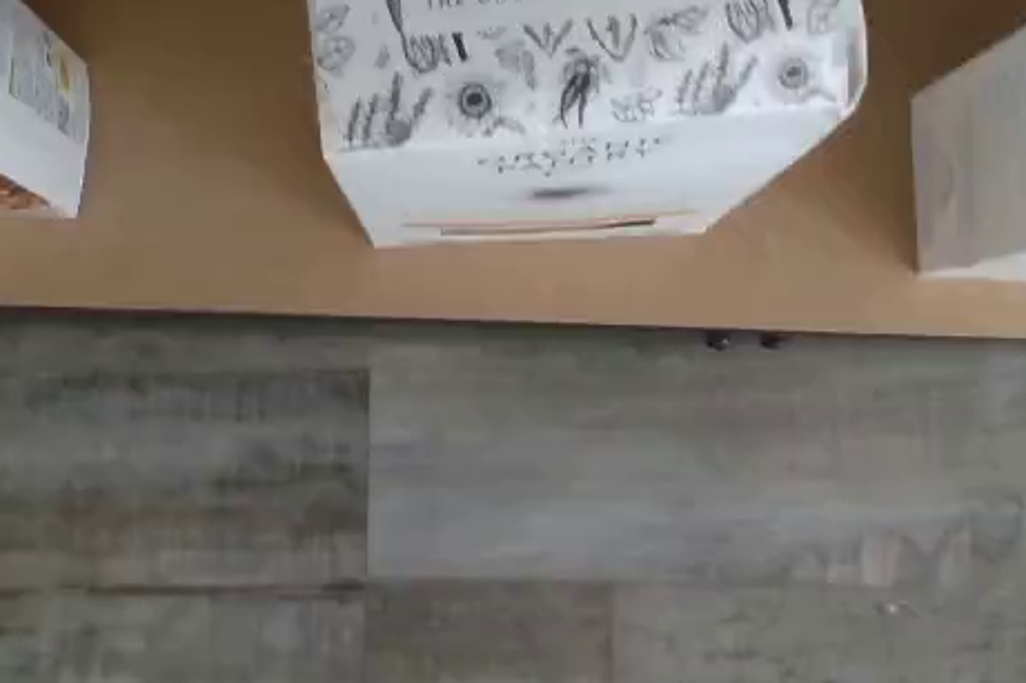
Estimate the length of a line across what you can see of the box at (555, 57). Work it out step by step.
Real size ≈ 12.2 cm
Edge pixels: (316, 71), (865, 39)
Apparent size = √((865 - 316)² + (71 - 39)²) = 550 px
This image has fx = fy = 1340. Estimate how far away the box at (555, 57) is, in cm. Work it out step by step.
Depth = focal length · real size / apparent size = 1340 · 12.2 / 550 = 29.7 cm
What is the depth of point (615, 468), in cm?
53.9
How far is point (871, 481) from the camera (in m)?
0.535
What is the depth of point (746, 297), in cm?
47.6
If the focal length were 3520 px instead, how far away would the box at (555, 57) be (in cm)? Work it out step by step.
Depth = focal length · real size / apparent size = 3520 · 12.2 / 550 = 78.1 cm
